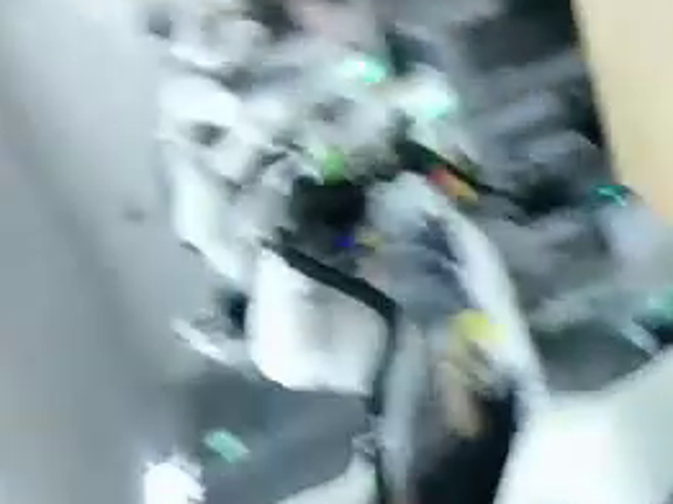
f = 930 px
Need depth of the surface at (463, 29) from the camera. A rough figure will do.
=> about 2.46 m
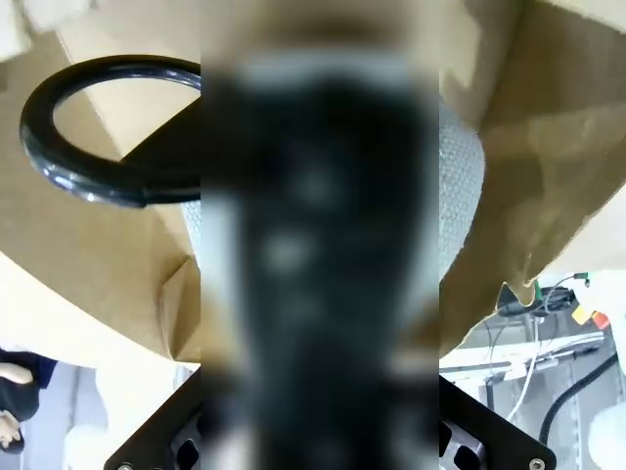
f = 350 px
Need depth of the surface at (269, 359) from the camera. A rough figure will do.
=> about 0.07 m
